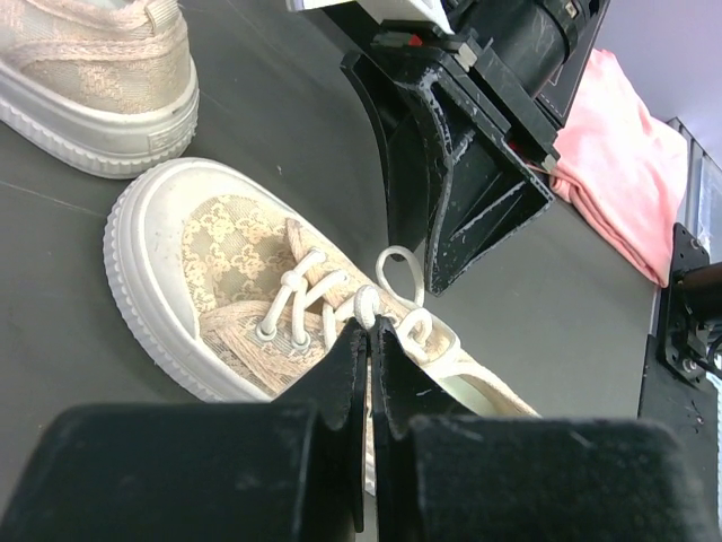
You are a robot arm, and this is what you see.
Question: Tell me the distance between the camera and the spot at column 249, row 329.
Answer: around 19.3 cm

Question: Say the depth of the spot at column 29, row 386.
Answer: around 18.7 cm

Question: What depth does the camera see the spot at column 539, row 288 at?
Answer: around 37.8 cm

Question: Looking at this photo, what's the depth of the spot at column 551, row 195?
Answer: around 21.5 cm

Question: Looking at this photo, what's the depth of the spot at column 20, row 46?
Answer: around 16.9 cm

